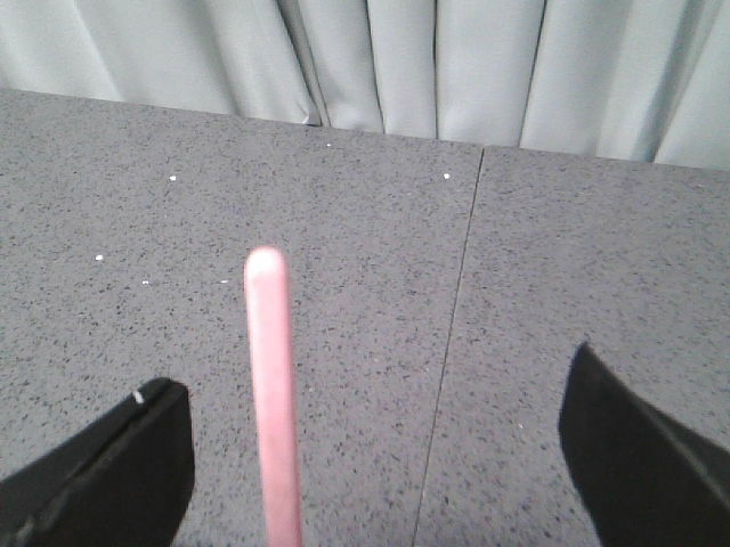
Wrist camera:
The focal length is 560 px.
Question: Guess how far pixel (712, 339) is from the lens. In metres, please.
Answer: 0.340

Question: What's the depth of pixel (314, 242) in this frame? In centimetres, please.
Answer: 40.8

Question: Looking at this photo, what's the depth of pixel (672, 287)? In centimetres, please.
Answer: 36.9

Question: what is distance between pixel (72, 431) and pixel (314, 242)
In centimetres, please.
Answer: 19.1

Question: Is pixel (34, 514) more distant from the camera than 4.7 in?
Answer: Nope

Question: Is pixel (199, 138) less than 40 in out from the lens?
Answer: Yep

